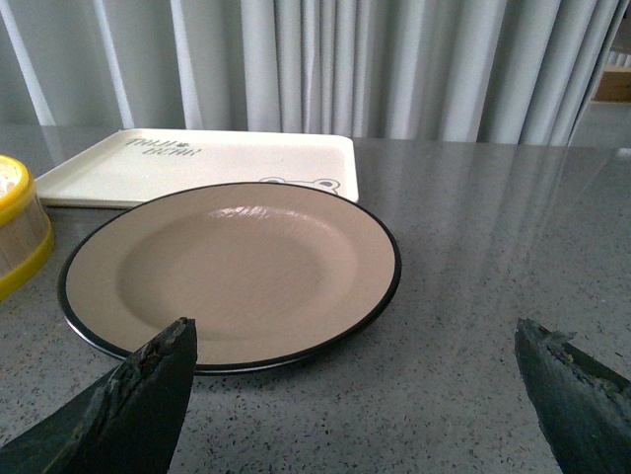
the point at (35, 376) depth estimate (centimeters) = 23.7
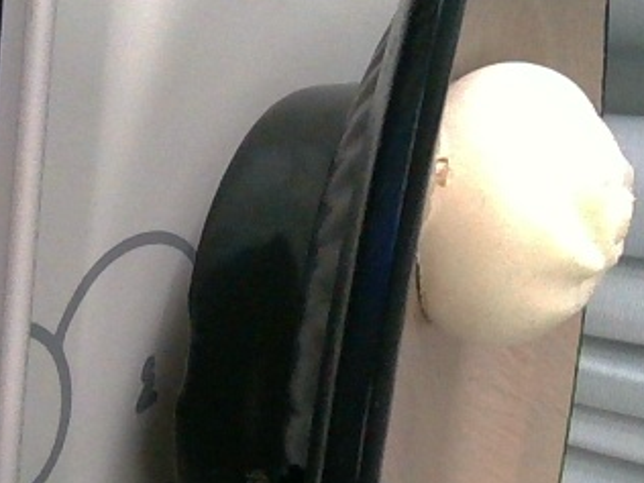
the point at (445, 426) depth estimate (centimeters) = 21.1
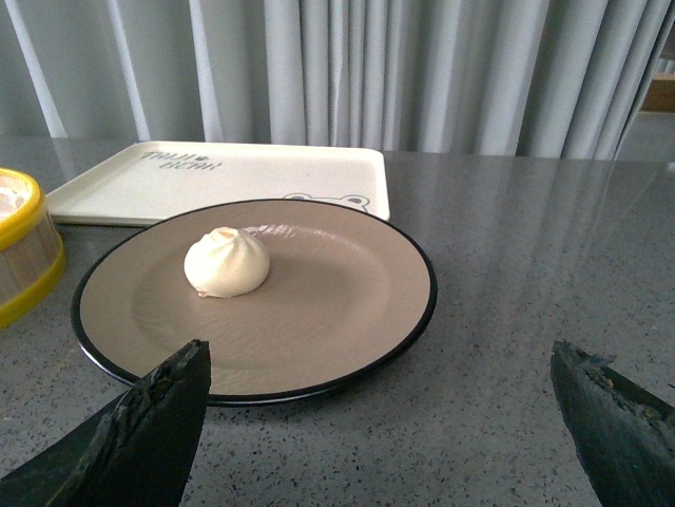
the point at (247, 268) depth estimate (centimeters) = 28.3
